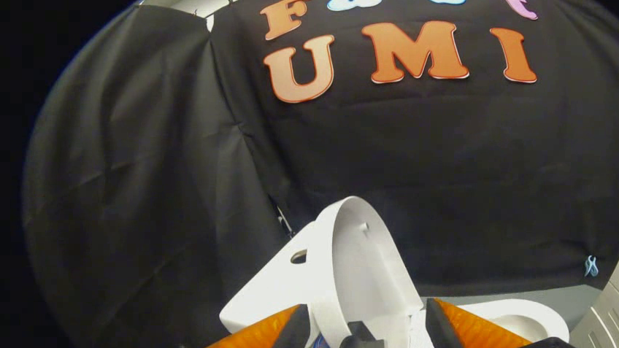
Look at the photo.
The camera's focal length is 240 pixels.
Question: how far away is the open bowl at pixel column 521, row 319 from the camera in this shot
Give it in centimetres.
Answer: The open bowl at pixel column 521, row 319 sits about 28.8 cm away.

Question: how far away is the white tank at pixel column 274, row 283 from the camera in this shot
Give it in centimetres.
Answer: The white tank at pixel column 274, row 283 sits about 30.6 cm away.

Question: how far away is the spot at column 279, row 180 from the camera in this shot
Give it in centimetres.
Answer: The spot at column 279, row 180 sits about 114.4 cm away.

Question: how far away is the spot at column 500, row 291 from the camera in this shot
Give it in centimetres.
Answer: The spot at column 500, row 291 sits about 75.3 cm away.

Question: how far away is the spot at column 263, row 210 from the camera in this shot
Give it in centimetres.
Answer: The spot at column 263, row 210 sits about 107.5 cm away.

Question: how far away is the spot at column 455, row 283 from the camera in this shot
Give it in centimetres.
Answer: The spot at column 455, row 283 sits about 89.2 cm away.

